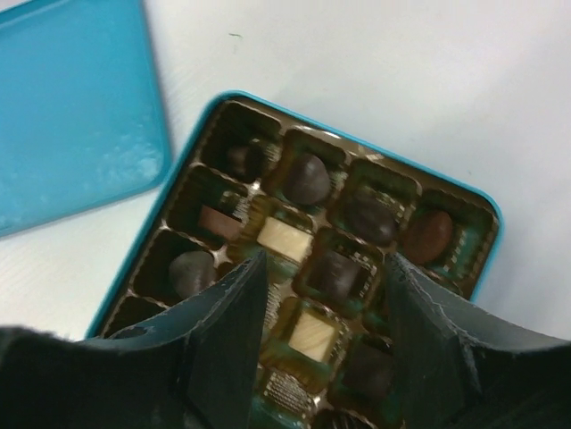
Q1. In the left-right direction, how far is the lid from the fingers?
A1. left by 20.9 cm

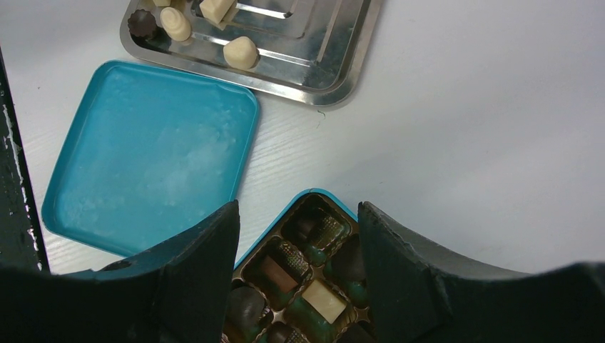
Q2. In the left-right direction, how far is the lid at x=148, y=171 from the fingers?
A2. left by 15.0 cm

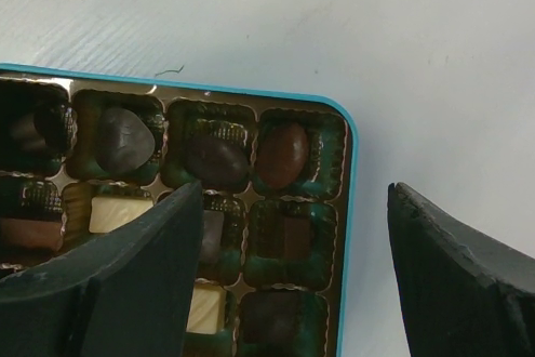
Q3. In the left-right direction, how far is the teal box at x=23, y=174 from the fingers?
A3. left by 12.5 cm

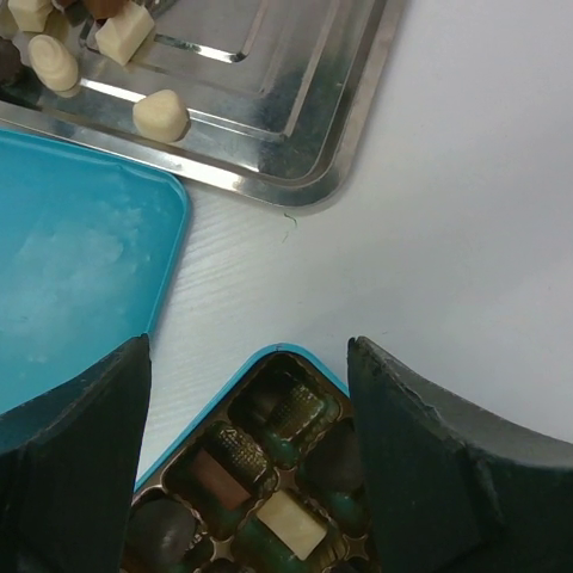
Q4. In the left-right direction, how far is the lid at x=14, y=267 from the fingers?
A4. left by 14.3 cm

